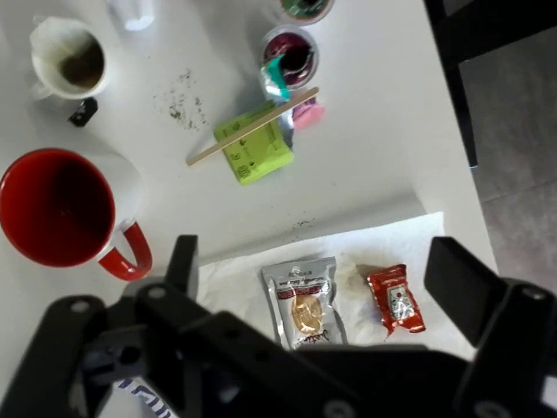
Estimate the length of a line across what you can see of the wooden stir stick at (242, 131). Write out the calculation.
Physical size ≈ 13.6 cm
Edge pixels: (187, 164), (318, 88)
Apparent size = √((318 - 187)² + (164 - 88)²) = 151 px
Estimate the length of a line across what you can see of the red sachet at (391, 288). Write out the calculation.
Physical size ≈ 5.8 cm
Edge pixels: (385, 268), (403, 326)
Apparent size = √((403 - 385)² + (326 - 268)²) = 61 px
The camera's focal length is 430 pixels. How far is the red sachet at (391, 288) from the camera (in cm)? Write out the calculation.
Depth = focal length × physical size / apparent size = 430 × 5.8 / 61 = 40.9 cm
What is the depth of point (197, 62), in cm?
38.8
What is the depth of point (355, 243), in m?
0.403
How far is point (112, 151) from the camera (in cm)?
40.8
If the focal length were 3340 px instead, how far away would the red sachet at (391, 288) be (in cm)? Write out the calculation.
Depth = focal length × physical size / apparent size = 3340 × 5.8 / 61 = 317.6 cm
